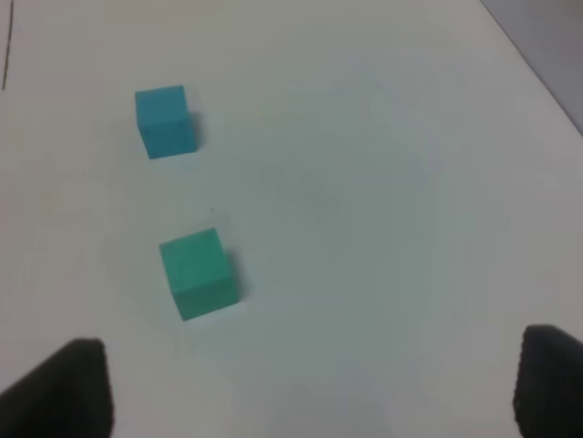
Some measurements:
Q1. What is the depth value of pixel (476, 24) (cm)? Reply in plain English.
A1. Pixel (476, 24) is at a depth of 56.8 centimetres.

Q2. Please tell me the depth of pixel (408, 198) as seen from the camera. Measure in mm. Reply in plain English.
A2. From where the picture was taken, pixel (408, 198) is about 434 millimetres away.

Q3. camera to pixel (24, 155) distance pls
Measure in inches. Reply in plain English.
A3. Pixel (24, 155) has a depth from the camera of 18.3 inches.

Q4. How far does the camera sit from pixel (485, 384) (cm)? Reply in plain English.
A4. The estimated depth of pixel (485, 384) from the camera is 34.6 centimetres.

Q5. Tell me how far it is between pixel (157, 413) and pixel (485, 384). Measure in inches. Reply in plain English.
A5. As the crow flies, pixel (157, 413) to pixel (485, 384) is 7.6 inches.

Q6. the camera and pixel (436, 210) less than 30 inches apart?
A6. Yes

